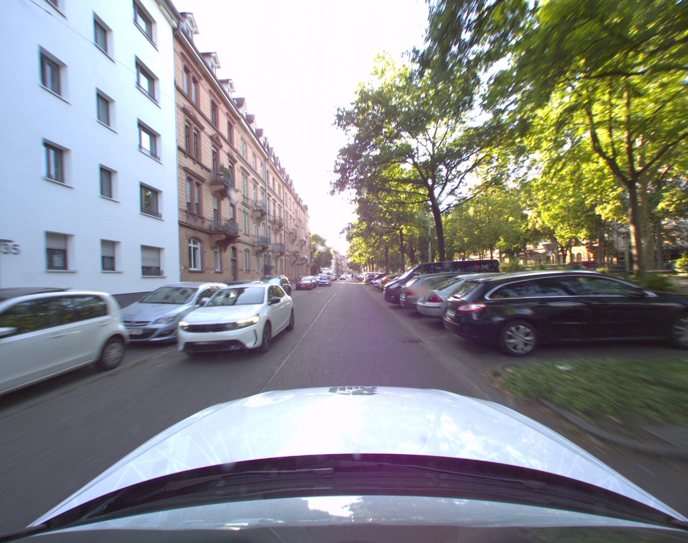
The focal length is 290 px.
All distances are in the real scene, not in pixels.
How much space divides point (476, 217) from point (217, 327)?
105 feet

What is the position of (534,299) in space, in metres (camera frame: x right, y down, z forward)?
(3.39, 0.49, 5.20)

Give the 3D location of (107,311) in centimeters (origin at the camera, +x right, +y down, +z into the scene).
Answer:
(-433, 72, 545)

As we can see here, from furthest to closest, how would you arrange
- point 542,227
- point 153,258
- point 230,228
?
point 542,227 → point 230,228 → point 153,258

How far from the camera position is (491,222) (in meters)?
33.9

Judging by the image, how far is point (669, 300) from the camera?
4978 millimetres

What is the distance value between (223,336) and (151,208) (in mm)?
13730

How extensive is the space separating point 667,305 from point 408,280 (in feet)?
22.6

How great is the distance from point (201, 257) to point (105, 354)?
1594 cm

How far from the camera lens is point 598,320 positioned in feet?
16.6

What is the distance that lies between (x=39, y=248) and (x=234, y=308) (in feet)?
26.9

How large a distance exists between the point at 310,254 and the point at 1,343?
71020mm

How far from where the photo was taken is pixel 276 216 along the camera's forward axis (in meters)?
41.0

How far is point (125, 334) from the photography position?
19.9ft

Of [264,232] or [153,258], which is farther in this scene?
[264,232]

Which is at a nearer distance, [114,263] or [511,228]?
[114,263]

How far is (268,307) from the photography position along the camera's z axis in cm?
665

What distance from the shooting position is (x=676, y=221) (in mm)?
41391

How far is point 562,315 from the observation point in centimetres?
517

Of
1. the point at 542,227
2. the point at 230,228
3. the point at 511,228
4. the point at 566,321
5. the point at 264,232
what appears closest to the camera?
the point at 566,321

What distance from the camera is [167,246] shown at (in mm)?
16081

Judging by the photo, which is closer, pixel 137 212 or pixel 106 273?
pixel 106 273

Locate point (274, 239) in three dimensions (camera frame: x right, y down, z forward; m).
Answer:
(-9.46, -4.31, 40.26)
